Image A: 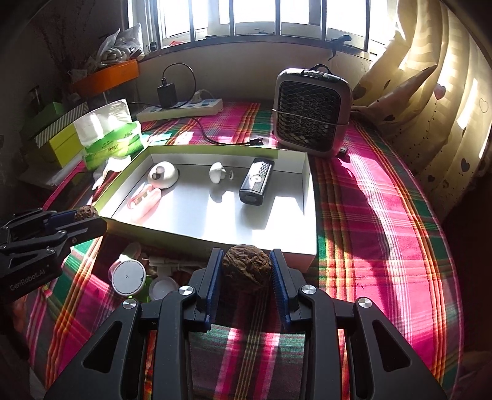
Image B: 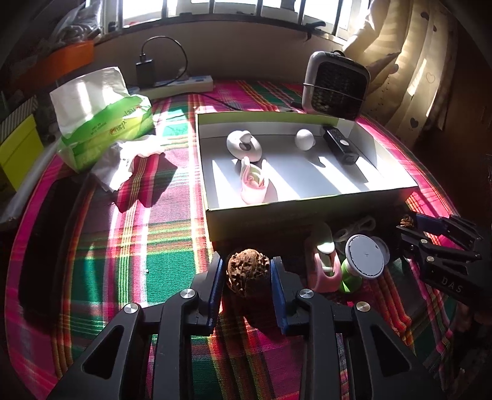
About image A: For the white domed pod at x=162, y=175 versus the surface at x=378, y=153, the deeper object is the surface at x=378, y=153.
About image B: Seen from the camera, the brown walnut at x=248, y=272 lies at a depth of 9.9 centimeters.
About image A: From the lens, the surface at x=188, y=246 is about 15.6 centimeters away.
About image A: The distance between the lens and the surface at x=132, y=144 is 30.9 centimeters.
